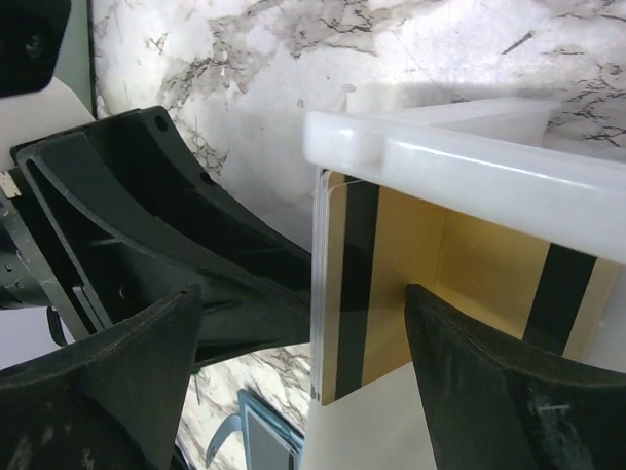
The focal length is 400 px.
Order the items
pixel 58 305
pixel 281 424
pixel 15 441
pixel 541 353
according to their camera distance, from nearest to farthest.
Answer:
1. pixel 15 441
2. pixel 541 353
3. pixel 58 305
4. pixel 281 424

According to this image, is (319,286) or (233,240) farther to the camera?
(233,240)

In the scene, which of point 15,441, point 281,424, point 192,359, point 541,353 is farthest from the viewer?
point 281,424

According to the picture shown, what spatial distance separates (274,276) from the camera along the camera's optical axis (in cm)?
18.9

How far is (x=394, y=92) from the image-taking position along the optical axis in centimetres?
15.2

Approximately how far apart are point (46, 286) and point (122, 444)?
0.314 feet

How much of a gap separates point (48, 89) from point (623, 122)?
0.664 ft

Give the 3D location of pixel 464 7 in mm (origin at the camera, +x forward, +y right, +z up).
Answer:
(126, 48, 71)

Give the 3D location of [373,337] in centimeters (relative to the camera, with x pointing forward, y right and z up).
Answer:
(13.8, 2.1, -3.5)

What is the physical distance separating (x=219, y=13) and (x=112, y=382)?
19.8 centimetres

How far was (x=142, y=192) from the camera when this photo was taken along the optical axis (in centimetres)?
18.6

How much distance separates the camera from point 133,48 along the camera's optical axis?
300mm

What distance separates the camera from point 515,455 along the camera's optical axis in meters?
0.065

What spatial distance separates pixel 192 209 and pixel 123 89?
20.9cm

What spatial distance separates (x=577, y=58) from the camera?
108 millimetres

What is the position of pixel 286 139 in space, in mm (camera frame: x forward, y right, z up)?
(204, -13, 48)

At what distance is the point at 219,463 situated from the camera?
1.408 ft

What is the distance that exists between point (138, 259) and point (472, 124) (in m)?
0.130

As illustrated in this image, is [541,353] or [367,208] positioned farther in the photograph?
[367,208]

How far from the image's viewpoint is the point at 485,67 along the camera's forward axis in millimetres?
126

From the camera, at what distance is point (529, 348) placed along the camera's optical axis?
8.5cm

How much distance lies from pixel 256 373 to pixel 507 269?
225 millimetres

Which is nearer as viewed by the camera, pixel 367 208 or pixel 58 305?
pixel 367 208
